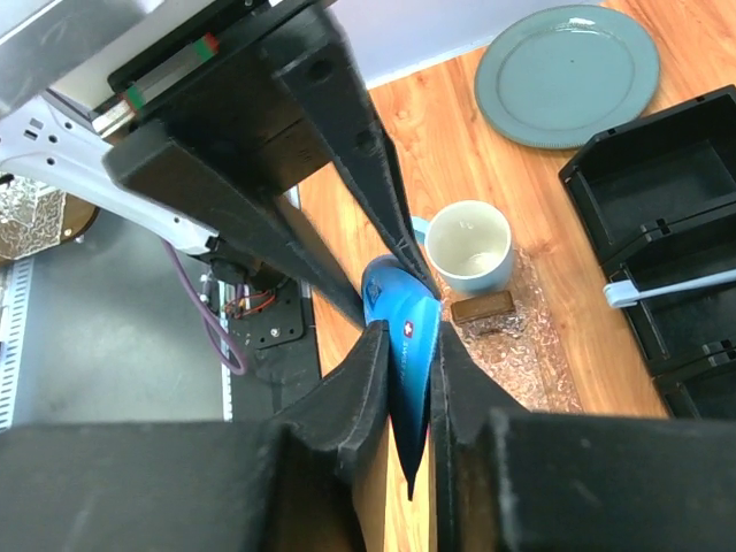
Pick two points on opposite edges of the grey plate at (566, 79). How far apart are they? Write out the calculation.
Actual size ≈ 22.3 cm
Opposite edges: (485, 116), (647, 33)
Size in pixels = √((647 − 485)² + (116 − 33)²) = 182 px
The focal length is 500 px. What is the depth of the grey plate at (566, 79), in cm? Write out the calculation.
Depth = focal length × actual size / size in pixels = 500 × 22.3 / 182 = 61.3 cm
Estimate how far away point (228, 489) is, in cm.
3.2
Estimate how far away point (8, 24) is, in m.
0.089
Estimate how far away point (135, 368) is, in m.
0.659
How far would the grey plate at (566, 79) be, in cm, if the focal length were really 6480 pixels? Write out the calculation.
Depth = focal length × actual size / size in pixels = 6480 × 22.3 / 182 = 794.0 cm
